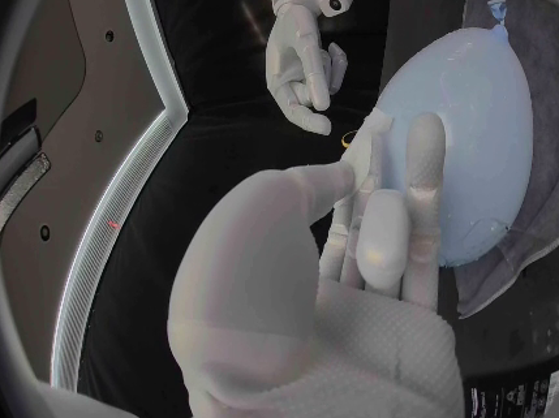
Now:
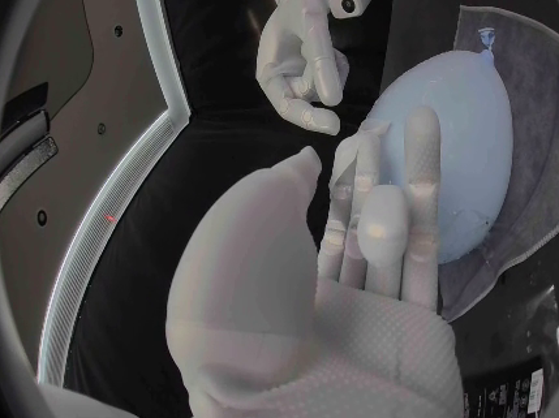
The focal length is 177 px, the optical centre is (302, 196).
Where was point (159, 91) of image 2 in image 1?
[155, 92]
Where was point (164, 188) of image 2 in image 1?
[165, 189]
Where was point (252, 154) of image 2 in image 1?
[252, 148]
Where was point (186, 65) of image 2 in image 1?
[181, 63]
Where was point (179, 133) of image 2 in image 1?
[177, 132]
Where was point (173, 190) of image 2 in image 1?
[174, 191]
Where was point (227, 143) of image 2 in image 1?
[226, 139]
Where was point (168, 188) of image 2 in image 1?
[169, 189]
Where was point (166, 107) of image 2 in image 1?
[163, 107]
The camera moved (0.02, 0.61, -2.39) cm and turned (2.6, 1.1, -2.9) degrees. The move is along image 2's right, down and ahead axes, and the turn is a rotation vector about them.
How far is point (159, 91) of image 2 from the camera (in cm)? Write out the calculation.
Same point in image 1: (155, 92)
Lens distortion: too large to triangulate
Depth ≈ 104.7 cm
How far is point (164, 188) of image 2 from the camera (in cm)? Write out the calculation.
Same point in image 1: (165, 189)
Lens distortion: too large to triangulate
Depth ≈ 98.7 cm
